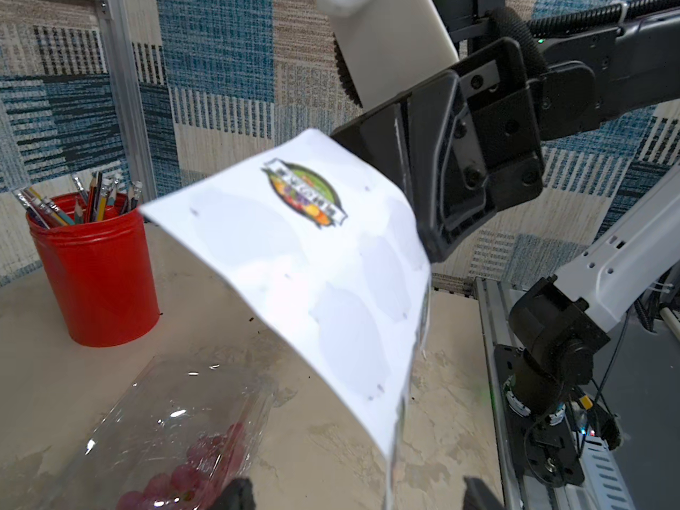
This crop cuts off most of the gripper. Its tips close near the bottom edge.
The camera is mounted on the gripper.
| the red pencil cup at (96, 270) depth along approach from fingertips | 12.2 inches. |
| the red-grape box at (163, 460) horizontal offset from tool tip | Left by 7.3 inches. |
| approach-axis distance from the jaw tips to the red-grape box at (163, 460) | 6.9 inches. |
| the red pencil cup at (96, 270) offset left or right of the fingertips | Left by 11.6 inches. |
